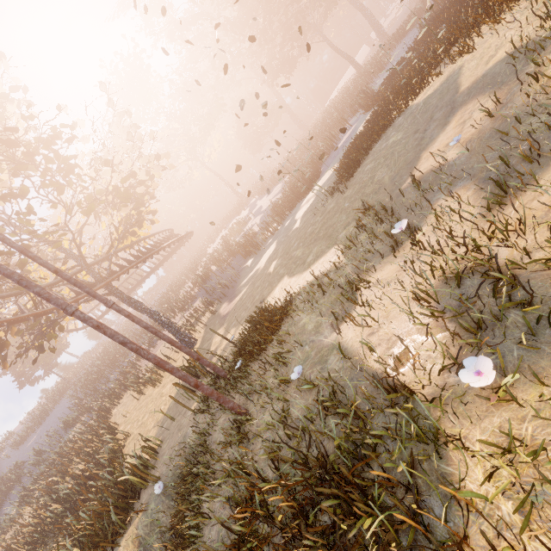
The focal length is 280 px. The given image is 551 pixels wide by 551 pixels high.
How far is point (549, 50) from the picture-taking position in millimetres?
4934

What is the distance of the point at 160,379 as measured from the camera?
18.2 metres

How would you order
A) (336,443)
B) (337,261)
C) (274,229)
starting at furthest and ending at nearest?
(274,229)
(337,261)
(336,443)

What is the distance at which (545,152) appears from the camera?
362 cm

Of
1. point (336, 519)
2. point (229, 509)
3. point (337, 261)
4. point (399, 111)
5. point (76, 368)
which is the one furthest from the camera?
point (76, 368)

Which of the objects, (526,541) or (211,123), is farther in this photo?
(211,123)

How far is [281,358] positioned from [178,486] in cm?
435

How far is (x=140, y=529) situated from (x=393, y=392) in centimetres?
805

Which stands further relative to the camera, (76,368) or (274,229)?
(76,368)

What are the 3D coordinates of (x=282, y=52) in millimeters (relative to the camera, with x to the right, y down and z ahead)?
(1075, -32691, 40469)

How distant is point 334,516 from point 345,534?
0.24m

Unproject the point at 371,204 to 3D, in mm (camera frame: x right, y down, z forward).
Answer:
(2702, -1999, 7754)

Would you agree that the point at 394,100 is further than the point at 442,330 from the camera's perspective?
Yes

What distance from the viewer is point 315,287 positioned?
7.01 meters

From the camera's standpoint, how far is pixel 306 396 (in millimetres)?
4383

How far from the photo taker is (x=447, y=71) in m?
8.39

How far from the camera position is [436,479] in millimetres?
2369

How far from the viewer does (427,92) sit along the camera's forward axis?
29.1 ft

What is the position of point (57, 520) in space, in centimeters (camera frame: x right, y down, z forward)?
(-1207, 1354, 1523)

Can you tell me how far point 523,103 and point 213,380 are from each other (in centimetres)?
1000

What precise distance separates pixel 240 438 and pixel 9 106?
2418cm

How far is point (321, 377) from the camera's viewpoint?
14.6 feet

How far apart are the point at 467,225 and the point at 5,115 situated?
942 inches
